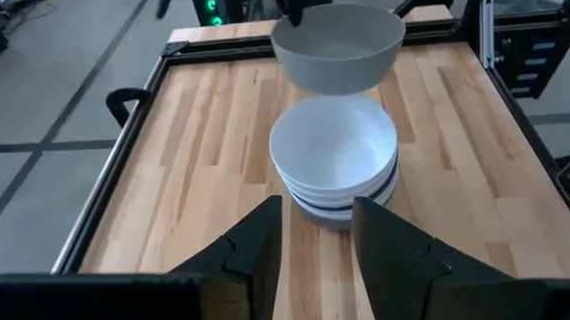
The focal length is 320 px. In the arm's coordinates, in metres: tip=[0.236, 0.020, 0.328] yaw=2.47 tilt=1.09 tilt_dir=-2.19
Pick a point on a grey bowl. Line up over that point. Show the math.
Grey bowl: pixel (345, 68)
Where the gripper would land: below the image
Offset right in the image ≈ 0.034 m
Offset up in the image ≈ 0.247 m
Image right, in the arm's axes = (cos(yaw), sin(yaw)) = (cos(2.47), sin(2.47)) = (-0.783, 0.622)
Image up, in the arm's axes = (-sin(yaw), cos(yaw)) = (-0.622, -0.783)
Move = offset right × image right + offset up × image up = 0.034 × (-0.783, 0.622) + 0.247 × (-0.622, -0.783) = (-0.180, -0.172) m
New position = tip + move = (0.236, 0.020) + (-0.180, -0.172) = (0.056, -0.152) m
Length of the move = √((-0.180)² + (-0.172)²) = 0.249 m
Lined up to begin with (within 0.02 m)? 0.249 ≥ 0.02, so no
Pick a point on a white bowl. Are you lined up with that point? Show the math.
White bowl: pixel (334, 137)
Where the gripper would land: below the image
Offset right in the image ≈ 0.020 m
Offset up in the image ≈ 0.256 m
Image right, in the arm's axes = (cos(yaw), sin(yaw)) = (cos(2.47), sin(2.47)) = (-0.783, 0.622)
Image up, in the arm's axes = (-sin(yaw), cos(yaw)) = (-0.622, -0.783)
Move = offset right × image right + offset up × image up = 0.020 × (-0.783, 0.622) + 0.256 × (-0.622, -0.783) = (-0.175, -0.188) m
New position = tip + move = (0.236, 0.020) + (-0.175, -0.188) = (0.061, -0.168) m
Length of the move = √((-0.175)² + (-0.188)²) = 0.257 m
Lined up (within 0.02 m)? 0.257 ≥ 0.02, so no
